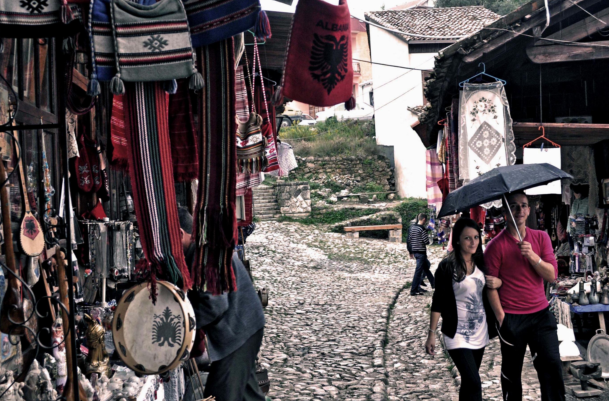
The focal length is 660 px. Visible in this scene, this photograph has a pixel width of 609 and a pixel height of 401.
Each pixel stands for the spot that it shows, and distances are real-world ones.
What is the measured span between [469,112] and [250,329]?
5.27 m

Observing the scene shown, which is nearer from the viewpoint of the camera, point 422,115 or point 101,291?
point 101,291

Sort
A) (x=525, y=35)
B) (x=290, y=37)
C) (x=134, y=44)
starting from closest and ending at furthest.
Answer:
(x=134, y=44), (x=290, y=37), (x=525, y=35)

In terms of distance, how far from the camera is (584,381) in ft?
22.3

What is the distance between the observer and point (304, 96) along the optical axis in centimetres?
292

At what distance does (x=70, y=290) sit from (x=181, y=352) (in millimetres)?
490

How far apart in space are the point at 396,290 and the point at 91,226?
1052 cm

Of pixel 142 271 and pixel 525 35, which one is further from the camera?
pixel 525 35

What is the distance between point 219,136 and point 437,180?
9.69 meters

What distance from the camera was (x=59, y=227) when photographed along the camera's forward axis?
386 cm

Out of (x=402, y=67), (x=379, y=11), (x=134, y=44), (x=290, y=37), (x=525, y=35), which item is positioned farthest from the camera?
(x=379, y=11)

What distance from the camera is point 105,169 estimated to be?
5255mm

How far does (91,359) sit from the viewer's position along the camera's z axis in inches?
163

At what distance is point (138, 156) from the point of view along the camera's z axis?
2311 millimetres

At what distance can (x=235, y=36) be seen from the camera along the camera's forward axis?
2700 millimetres

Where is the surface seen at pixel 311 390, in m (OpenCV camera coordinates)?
(0.08, 2.16, 7.50)

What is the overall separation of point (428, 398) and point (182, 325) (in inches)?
206

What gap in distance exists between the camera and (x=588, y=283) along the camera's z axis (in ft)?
25.5

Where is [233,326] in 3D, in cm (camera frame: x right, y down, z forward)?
(-49, 87, 459)

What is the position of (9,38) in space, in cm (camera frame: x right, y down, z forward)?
(-134, -73, 302)

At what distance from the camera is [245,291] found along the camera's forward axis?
471cm

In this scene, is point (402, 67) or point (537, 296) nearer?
point (537, 296)

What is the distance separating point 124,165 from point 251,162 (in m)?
1.13
